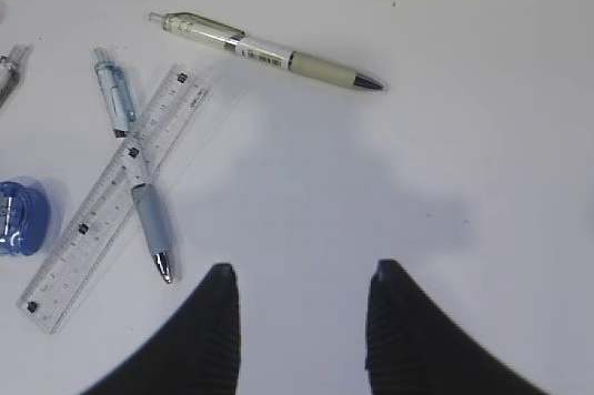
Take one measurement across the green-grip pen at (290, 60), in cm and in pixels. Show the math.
Physical size ≈ 15.0 cm
Edges: (152, 13), (381, 91)
Apparent size = √((381 - 152)² + (91 - 13)²) = 242 px
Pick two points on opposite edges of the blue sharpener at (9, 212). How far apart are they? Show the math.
Physical size ≈ 4.1 cm
Edges: (9, 181), (9, 255)
Apparent size = 255 - 181 = 74 px
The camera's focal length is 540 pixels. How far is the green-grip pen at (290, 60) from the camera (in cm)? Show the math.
Depth = focal length · physical size / apparent size = 540 · 15.0 / 242 = 33.5 cm
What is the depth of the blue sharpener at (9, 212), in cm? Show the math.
Depth = focal length · physical size / apparent size = 540 · 4.1 / 74 = 29.9 cm
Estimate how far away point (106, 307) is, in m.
0.294
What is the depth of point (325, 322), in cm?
27.6
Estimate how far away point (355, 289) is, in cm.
27.9
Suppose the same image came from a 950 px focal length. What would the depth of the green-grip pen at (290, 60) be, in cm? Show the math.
Depth = focal length · physical size / apparent size = 950 · 15.0 / 242 = 58.9 cm
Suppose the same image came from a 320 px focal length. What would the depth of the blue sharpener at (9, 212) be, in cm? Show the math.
Depth = focal length · physical size / apparent size = 320 · 4.1 / 74 = 17.7 cm
